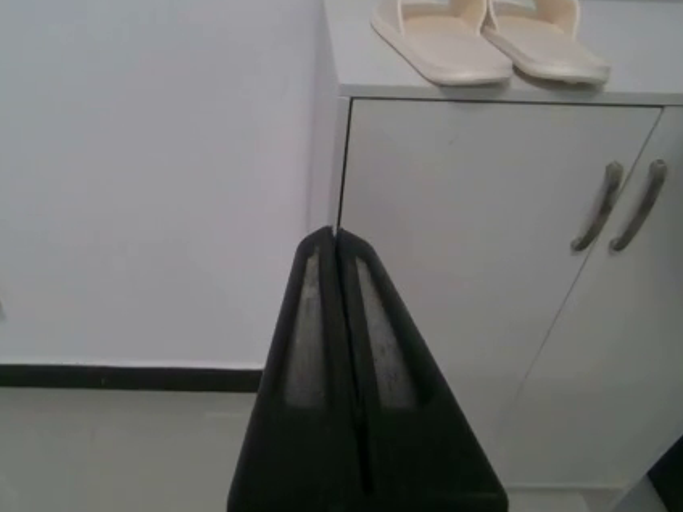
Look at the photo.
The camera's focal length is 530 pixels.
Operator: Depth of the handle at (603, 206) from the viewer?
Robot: approximately 415 mm
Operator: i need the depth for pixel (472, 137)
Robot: approximately 372 mm
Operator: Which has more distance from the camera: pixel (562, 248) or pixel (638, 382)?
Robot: pixel (638, 382)
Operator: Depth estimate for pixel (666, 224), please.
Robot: approximately 447 mm
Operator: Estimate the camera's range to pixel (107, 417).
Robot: approximately 820 mm
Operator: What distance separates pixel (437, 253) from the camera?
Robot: approximately 435 mm
